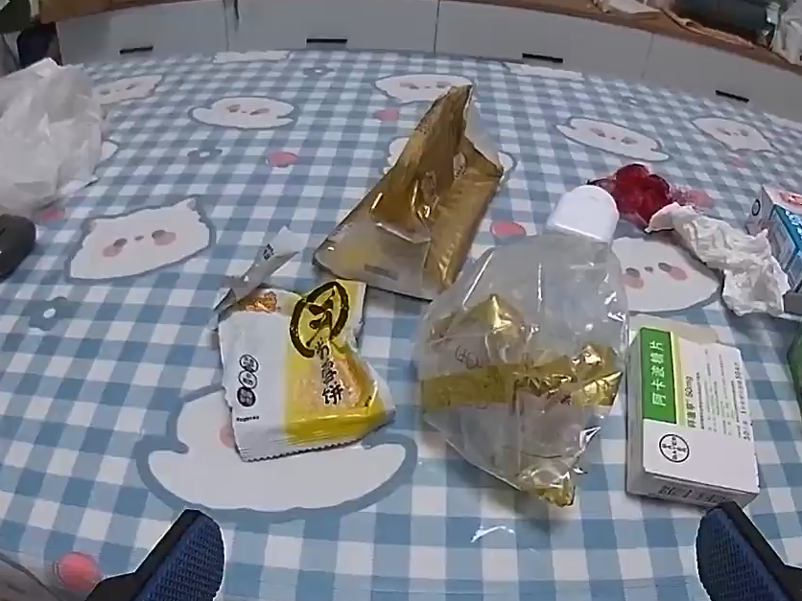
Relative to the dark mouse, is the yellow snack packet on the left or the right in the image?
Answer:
right
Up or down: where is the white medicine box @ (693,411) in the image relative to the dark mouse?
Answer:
down
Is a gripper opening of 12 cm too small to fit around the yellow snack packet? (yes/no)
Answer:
no
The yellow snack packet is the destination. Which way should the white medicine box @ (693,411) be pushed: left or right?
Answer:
left
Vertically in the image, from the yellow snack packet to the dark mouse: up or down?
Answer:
up
